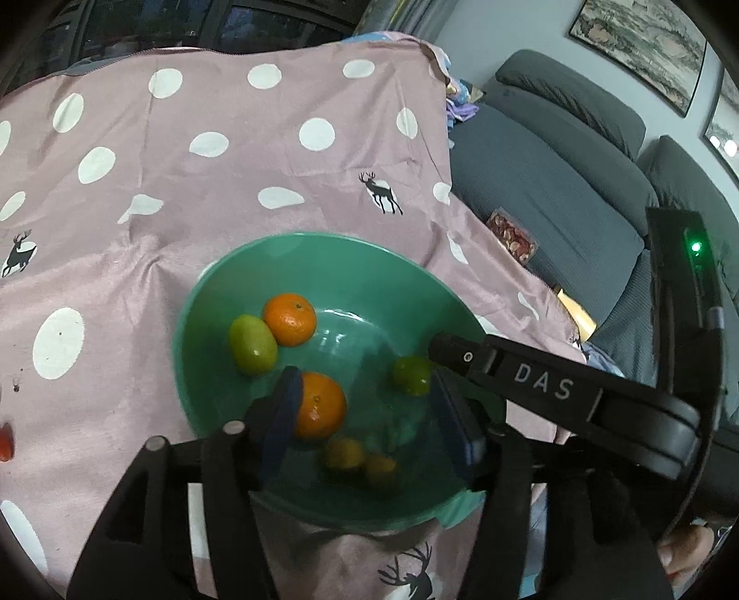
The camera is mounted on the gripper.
Where in the image do you see a small green fruit, and how far from the camera (in mm)?
[411, 374], 214 mm

Estimate the distance between the camera and the spot at pixel [326, 311]. (in mm)
About 248 mm.

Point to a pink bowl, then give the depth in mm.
I can't tell, because I don't see any pink bowl.

green bowl visible?
Yep.

